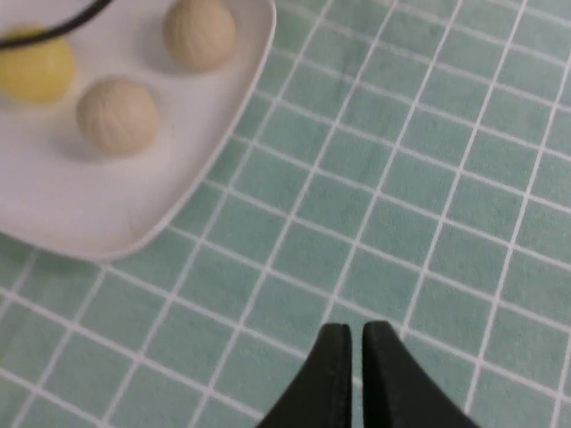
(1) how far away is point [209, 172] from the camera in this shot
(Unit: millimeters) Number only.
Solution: 389
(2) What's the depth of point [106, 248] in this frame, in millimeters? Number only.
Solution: 369
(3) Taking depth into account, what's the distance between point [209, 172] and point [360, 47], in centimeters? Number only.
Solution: 15.5
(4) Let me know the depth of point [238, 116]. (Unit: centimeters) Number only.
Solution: 38.4
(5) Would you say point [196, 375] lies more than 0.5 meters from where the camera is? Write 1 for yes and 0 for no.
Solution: 0
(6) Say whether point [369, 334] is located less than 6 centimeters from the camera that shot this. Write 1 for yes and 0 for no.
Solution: 0
